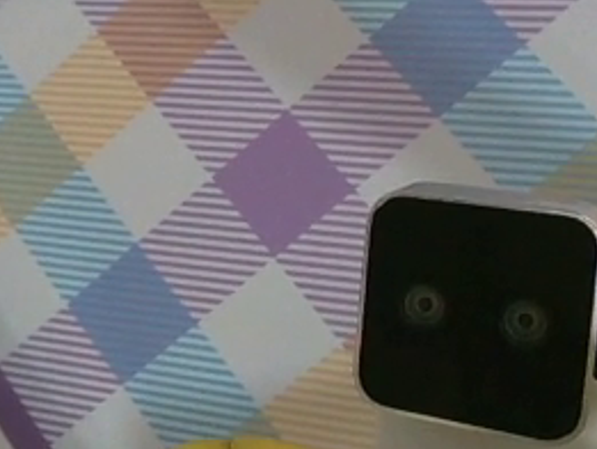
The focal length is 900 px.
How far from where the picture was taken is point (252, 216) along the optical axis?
76.3 centimetres

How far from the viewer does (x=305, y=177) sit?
0.753m

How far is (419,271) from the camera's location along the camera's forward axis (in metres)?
0.176

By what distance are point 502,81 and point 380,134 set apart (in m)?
0.104

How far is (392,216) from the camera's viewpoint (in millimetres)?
176

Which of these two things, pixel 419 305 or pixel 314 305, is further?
pixel 314 305

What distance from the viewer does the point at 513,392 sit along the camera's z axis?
0.174m

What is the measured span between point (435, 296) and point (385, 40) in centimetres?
58.8

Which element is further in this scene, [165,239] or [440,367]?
[165,239]

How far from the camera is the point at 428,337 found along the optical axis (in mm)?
178

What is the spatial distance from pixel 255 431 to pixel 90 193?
0.251 m

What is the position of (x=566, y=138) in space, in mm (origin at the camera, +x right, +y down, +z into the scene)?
(205, -67, 706)

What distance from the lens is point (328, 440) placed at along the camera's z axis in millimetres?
744

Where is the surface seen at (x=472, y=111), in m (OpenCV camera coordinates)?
(0.137, -0.091, 0.722)

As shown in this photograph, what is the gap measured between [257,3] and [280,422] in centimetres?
35.3

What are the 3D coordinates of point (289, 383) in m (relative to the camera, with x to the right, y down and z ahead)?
(-0.009, 0.129, 0.753)

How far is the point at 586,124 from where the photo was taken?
0.702m

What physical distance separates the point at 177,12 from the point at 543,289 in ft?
2.170

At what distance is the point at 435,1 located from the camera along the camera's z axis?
0.729 meters

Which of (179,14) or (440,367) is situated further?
(179,14)

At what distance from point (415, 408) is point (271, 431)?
0.590m
